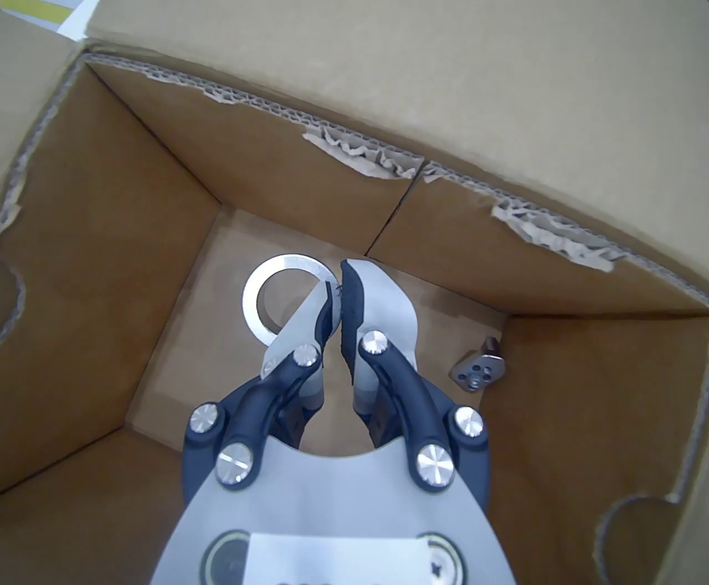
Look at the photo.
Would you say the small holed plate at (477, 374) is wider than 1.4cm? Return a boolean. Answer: true
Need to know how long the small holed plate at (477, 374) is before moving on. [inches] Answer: 1.8in
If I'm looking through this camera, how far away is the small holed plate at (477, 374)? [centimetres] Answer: 21.8cm
